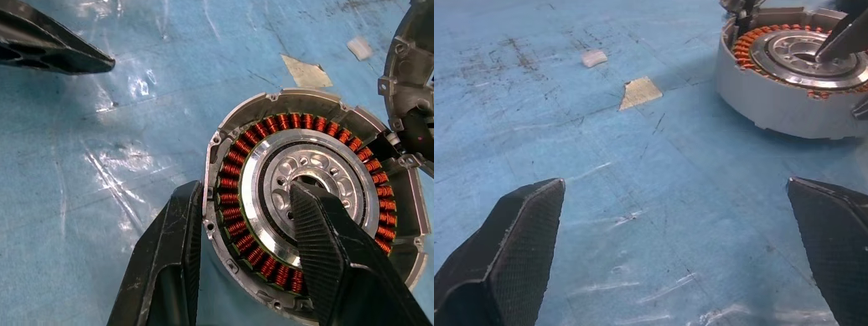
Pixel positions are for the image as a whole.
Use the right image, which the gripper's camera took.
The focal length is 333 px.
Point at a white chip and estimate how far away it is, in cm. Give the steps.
Pixel: (593, 56)
Edge pixels: (582, 62), (603, 53)
Span in pixels = sqrt((603 - 582)^2 + (62 - 53)^2) = 23 px
Actual span: about 1.6 cm
Distance from the camera = focal length * actual span / span in pixels = 333 * 1.6 / 23 = 23.2 cm
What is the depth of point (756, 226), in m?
0.129
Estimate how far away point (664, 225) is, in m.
0.131
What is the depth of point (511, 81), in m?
0.210
